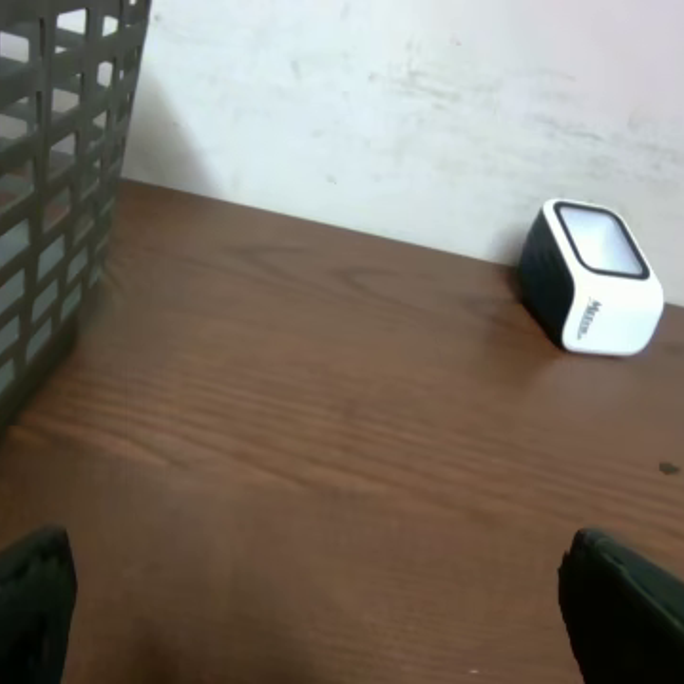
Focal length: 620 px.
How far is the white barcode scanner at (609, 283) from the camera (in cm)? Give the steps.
Real size ≈ 12.0 cm
Edge pixels: (519, 265), (662, 294)
Size in pixels = √((662 - 519)² + (294 - 265)²) = 146 px
Depth = focal length · real size / size in pixels = 620 · 12.0 / 146 = 51.0 cm
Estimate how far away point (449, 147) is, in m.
0.568
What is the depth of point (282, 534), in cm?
29.8
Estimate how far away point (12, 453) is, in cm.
30.1
